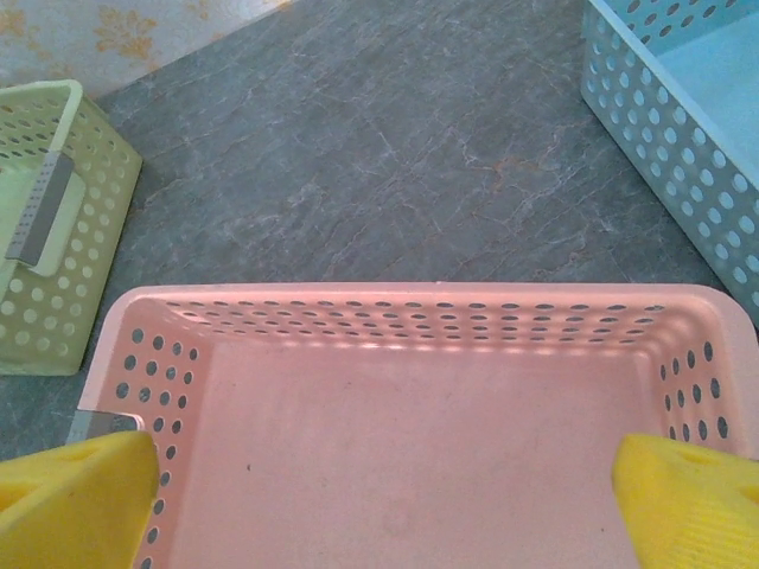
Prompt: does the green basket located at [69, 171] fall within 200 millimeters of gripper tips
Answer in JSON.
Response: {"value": false}

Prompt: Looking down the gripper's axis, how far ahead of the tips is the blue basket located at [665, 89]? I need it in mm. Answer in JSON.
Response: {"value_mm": 171}

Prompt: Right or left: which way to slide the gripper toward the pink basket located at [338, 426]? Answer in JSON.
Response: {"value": "left"}

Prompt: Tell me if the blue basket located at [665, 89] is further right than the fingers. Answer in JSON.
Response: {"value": true}

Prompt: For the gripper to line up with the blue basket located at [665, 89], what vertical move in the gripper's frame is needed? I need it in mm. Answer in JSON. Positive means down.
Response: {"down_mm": -59}

